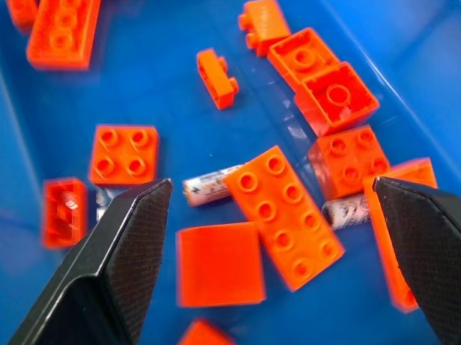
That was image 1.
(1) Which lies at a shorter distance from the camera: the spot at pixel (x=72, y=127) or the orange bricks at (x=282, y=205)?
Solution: orange bricks at (x=282, y=205)
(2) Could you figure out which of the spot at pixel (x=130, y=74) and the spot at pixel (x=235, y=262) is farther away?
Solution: spot at pixel (x=130, y=74)
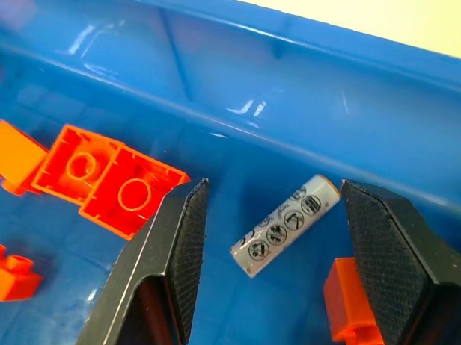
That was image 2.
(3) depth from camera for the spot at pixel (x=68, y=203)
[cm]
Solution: 14.2
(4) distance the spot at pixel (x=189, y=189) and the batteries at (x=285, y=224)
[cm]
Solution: 5.6
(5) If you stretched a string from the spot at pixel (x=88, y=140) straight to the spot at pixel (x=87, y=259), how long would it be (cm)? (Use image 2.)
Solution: 5.6
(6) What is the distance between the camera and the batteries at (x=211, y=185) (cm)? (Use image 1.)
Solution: 13.8
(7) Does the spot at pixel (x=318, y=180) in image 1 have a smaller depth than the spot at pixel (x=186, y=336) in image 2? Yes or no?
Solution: no
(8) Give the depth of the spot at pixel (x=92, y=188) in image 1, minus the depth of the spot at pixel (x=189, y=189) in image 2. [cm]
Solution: 5.6
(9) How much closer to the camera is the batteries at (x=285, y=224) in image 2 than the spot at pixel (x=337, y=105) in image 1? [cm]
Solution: 2.1
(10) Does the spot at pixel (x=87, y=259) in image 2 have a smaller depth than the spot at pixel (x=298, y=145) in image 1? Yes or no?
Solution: yes
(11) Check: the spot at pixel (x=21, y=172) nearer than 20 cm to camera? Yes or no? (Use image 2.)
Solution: yes
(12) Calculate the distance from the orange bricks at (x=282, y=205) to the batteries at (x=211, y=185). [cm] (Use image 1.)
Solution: 3.4
